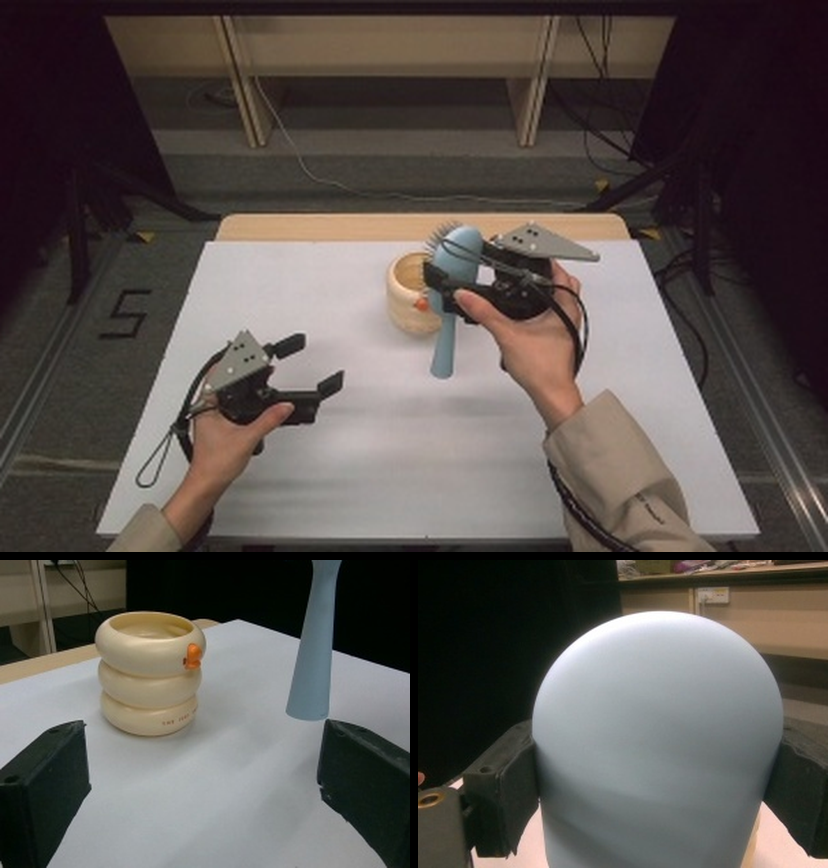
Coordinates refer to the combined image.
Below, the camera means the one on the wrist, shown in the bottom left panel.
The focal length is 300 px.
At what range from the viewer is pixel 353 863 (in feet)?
0.702

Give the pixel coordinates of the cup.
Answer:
[150,674]

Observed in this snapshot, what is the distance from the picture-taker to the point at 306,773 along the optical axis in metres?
0.284

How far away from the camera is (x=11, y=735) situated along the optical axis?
10.62 inches

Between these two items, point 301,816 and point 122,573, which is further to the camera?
point 122,573

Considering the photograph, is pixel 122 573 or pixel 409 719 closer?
pixel 409 719

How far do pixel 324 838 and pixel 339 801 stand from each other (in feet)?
0.514

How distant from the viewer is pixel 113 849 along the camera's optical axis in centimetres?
19.4

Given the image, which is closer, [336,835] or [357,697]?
[336,835]

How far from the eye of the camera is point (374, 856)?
0.221 m

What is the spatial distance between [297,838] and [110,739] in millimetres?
184

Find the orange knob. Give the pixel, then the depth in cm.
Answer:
(193, 656), 25.4 cm

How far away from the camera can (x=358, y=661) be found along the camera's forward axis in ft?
1.771

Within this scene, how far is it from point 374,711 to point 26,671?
19.07 inches

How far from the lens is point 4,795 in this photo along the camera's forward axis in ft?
0.193

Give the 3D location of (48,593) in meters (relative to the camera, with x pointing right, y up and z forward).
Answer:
(-0.834, 0.642, 1.510)

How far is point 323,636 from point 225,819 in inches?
5.99

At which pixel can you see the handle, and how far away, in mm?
(313, 646), 220 mm

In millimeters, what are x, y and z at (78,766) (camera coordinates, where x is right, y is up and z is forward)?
(-38, -16, 86)

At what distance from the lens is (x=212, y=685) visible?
408 millimetres
